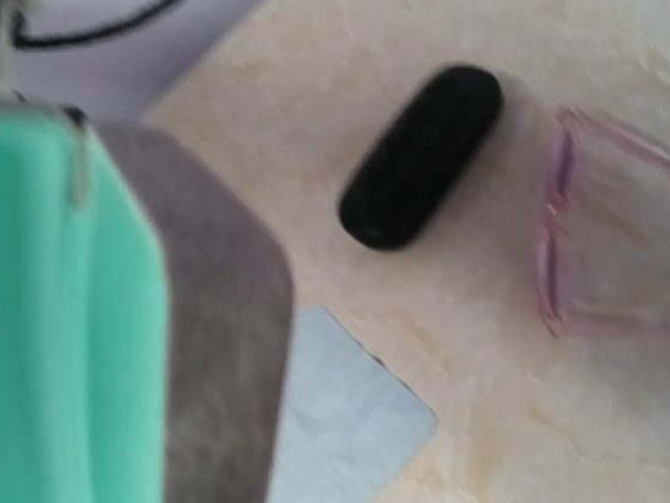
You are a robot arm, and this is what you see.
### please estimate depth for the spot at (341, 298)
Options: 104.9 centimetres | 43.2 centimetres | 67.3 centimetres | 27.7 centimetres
43.2 centimetres

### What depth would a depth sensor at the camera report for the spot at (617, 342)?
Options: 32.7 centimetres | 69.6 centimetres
32.7 centimetres

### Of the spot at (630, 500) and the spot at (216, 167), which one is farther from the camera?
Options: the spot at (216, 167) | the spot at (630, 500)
the spot at (216, 167)

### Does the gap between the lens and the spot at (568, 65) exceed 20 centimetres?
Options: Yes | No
Yes

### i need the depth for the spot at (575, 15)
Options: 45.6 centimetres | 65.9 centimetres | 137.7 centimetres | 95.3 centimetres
45.6 centimetres

